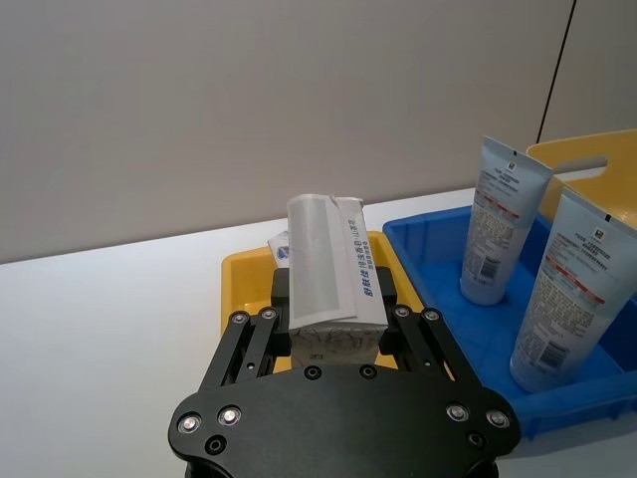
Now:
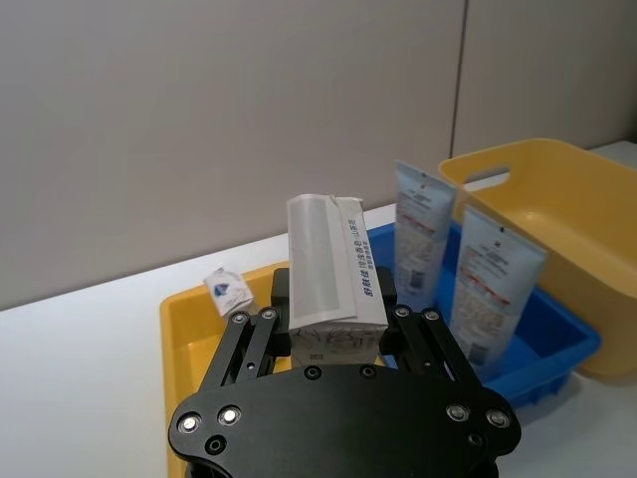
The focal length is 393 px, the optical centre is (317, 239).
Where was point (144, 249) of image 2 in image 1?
[211, 208]
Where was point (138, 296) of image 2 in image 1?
[202, 253]
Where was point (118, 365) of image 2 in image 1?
[178, 315]
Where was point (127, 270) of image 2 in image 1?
[194, 227]
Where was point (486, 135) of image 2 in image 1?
[583, 122]
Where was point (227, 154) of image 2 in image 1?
[301, 119]
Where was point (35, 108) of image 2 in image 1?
[125, 57]
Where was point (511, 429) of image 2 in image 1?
on the gripper
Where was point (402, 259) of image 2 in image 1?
[476, 244]
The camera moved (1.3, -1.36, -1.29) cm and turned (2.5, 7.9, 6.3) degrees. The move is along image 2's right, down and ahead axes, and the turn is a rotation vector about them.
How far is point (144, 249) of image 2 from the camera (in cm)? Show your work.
In image 1: (211, 208)
Lens distortion: small
Without the rotation = (211, 208) rotated by (-2.5, -7.9, -6.3) degrees = (149, 240)
Shift in y = 240 - 249 = -9 px, too small to triangulate
Depth by eye: about 56.6 cm
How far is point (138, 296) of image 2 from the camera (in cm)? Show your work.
In image 1: (202, 253)
Lens distortion: small
Without the rotation = (202, 253) rotated by (-2.5, -7.9, -6.3) degrees = (143, 288)
Shift in y = 288 - 296 = -8 px, too small to triangulate
Depth by eye: about 54.7 cm
